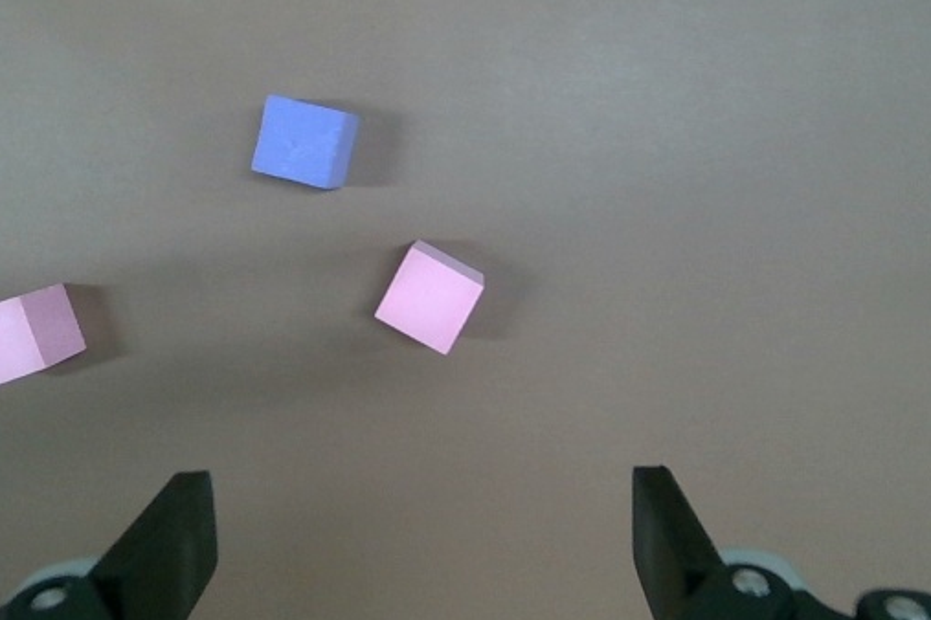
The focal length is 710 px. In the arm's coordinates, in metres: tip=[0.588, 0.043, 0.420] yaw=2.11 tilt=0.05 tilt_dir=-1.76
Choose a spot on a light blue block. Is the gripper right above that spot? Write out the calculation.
Light blue block: at (307, 138)
Going straight down, the gripper lands at: (476, 250)
Offset right in the picture ≈ -0.120 m
Offset up in the picture ≈ 0.092 m
Picture right, in the arm's axes = (cos(yaw), sin(yaw)) = (cos(2.11), sin(2.11)) = (-0.513, 0.858)
Picture up, in the arm's axes = (-sin(yaw), cos(yaw)) = (-0.858, -0.513)
Move = offset right × picture right + offset up × picture up = -0.120 × (-0.513, 0.858) + 0.092 × (-0.858, -0.513) = (-0.017, -0.150) m
Goal = tip + move = (0.588, 0.043) + (-0.017, -0.150) = (0.571, -0.107) m
Distance to move = √((-0.017)² + (-0.150)²) = 0.151 m
Lined up (within 0.02 m)? 0.151 ≥ 0.02, so no
